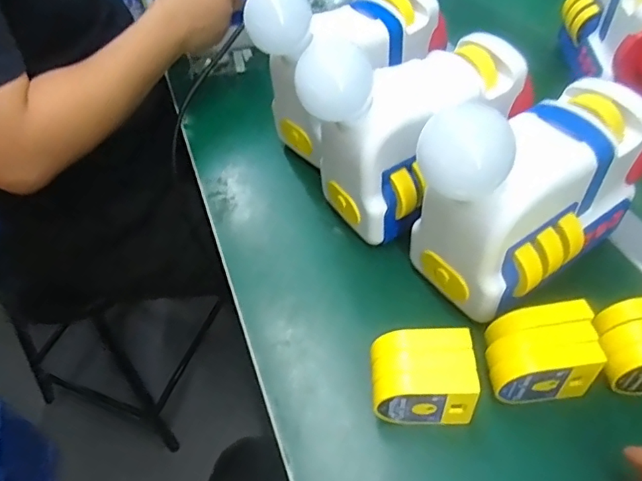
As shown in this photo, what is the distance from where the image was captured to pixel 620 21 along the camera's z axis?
53.1cm

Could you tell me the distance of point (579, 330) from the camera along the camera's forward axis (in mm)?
365

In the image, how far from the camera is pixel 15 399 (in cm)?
114.8

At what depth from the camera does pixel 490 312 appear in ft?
1.337

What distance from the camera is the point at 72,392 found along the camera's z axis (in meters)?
1.188

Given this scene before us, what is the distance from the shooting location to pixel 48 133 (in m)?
0.520

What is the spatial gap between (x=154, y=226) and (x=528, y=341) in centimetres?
56.6

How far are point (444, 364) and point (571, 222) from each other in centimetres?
15.0

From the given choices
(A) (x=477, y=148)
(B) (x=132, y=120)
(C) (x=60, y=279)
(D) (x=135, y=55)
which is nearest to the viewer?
(A) (x=477, y=148)

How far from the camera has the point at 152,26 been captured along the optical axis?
1.885 ft

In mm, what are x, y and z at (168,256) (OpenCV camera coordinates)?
(-234, 25, 780)

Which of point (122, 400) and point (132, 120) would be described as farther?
point (122, 400)

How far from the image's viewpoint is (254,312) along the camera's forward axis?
74.3 cm

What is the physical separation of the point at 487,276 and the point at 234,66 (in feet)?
1.670

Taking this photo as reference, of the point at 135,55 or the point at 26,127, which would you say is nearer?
the point at 26,127

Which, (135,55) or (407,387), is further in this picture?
(135,55)

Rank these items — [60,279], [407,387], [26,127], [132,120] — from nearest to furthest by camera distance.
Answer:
1. [407,387]
2. [26,127]
3. [132,120]
4. [60,279]

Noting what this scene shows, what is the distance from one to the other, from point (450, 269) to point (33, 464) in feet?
3.033

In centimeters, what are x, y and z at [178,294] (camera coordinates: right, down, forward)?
(-22.6, 8.6, 80.4)

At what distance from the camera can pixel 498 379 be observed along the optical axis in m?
0.366

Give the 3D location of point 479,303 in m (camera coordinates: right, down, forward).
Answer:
(0.127, 0.050, 0.407)

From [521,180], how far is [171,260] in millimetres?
576

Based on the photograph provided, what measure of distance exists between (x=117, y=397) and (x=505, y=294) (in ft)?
3.531
